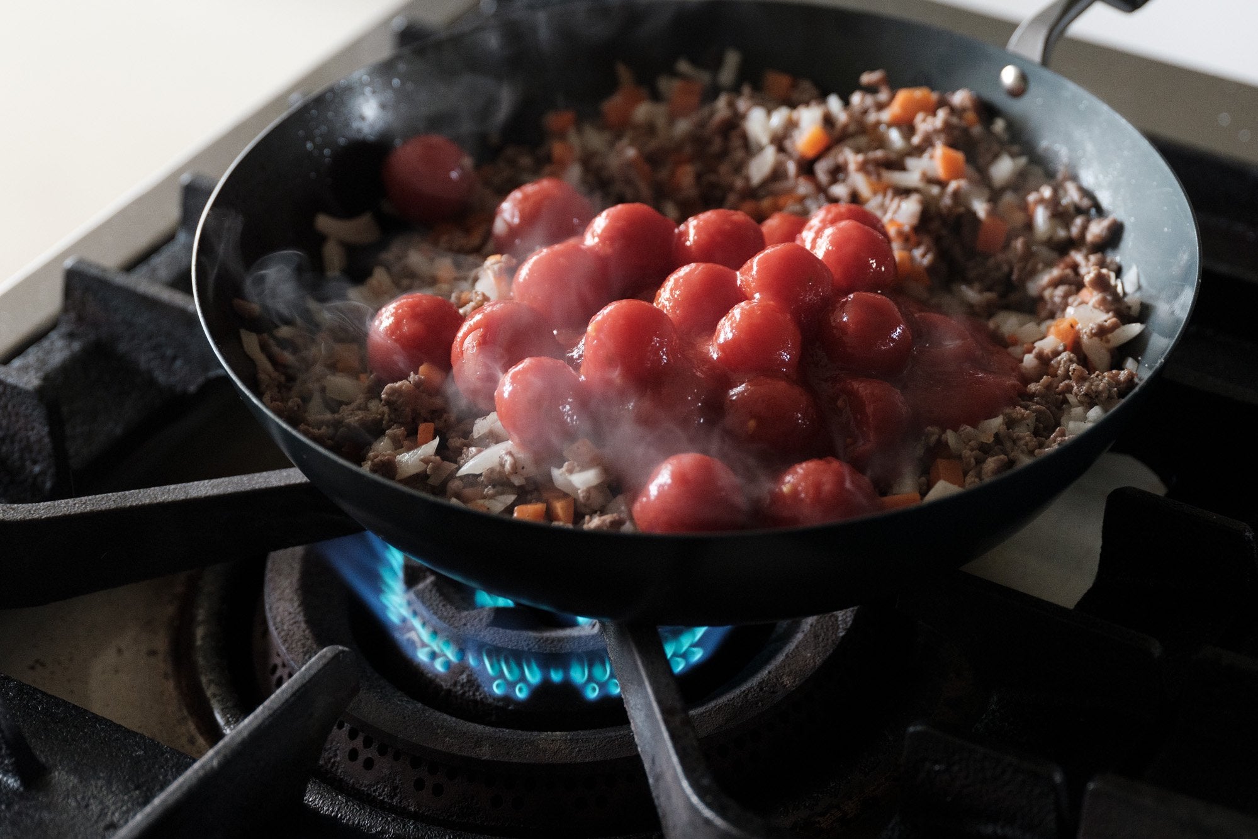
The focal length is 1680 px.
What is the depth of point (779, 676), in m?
0.51
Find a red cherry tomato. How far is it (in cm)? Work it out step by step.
Location: (819, 495)
Opposite edges: (768, 501), (872, 487)
Size in the image = √((872 - 768)² + (501 - 487)²) = 105 px
Real size ≈ 2.9 cm
Depth = focal length · real size / size in the image = 1680 · 2.9 / 105 = 46.4 cm
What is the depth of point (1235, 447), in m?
0.56
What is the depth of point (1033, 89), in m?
0.61
